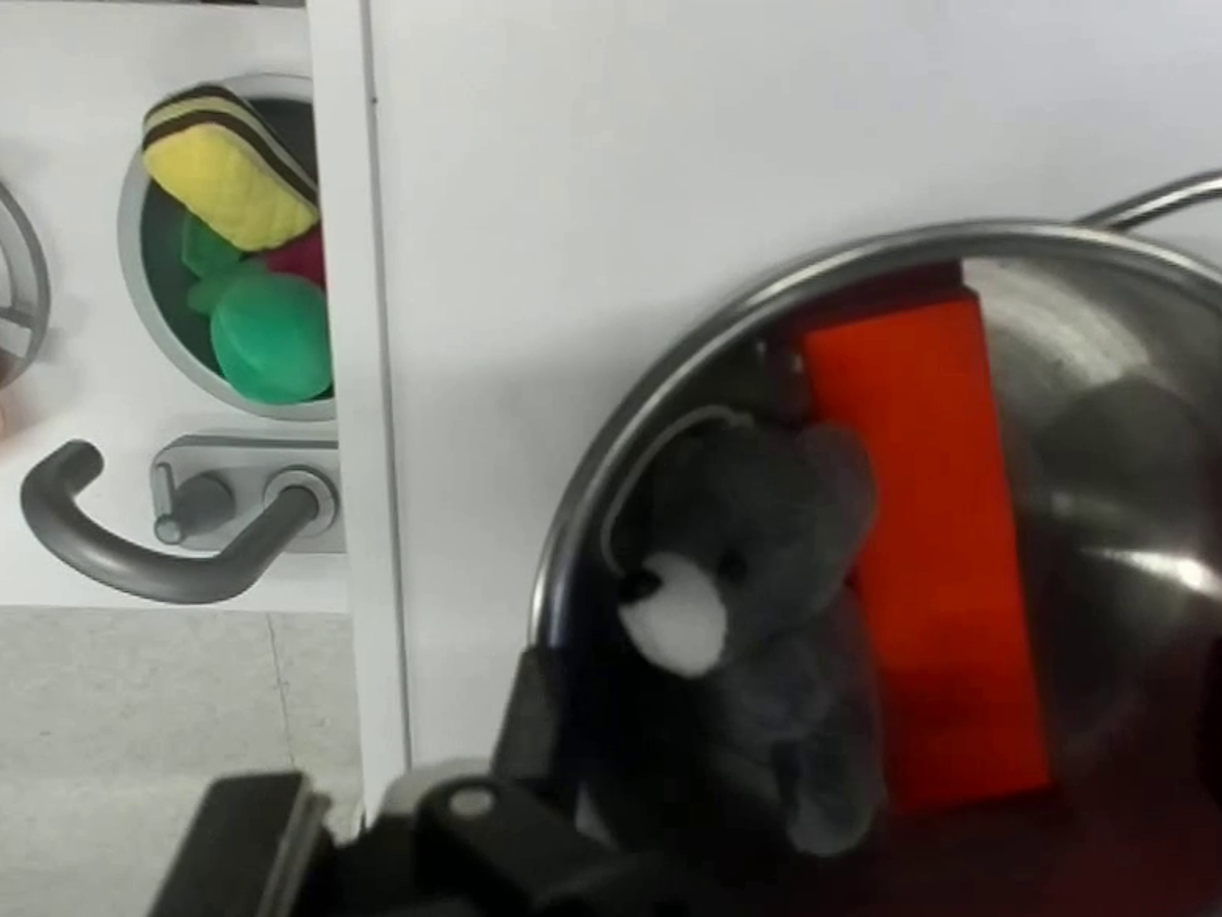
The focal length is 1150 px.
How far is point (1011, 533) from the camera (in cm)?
18.4
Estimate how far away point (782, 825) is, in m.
0.178
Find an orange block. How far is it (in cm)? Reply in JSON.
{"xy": [895, 362], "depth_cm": 17.4}
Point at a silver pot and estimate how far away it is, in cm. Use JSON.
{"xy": [1214, 522], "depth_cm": 18.4}
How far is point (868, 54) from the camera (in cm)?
18.5
